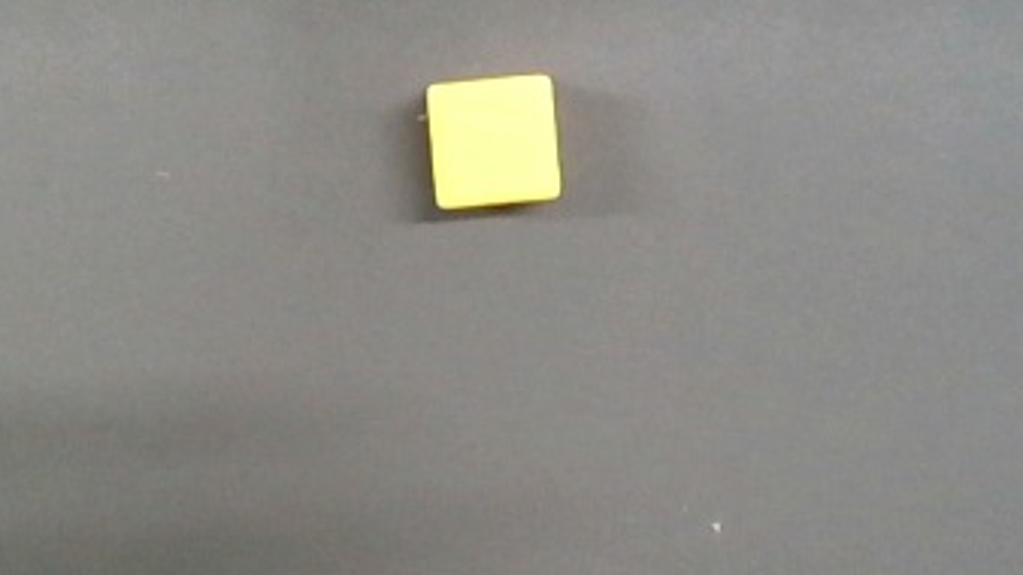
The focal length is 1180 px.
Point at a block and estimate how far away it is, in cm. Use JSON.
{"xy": [491, 140], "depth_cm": 47.2}
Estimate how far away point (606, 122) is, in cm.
51.6
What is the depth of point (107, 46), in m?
0.514
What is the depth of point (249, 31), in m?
0.512
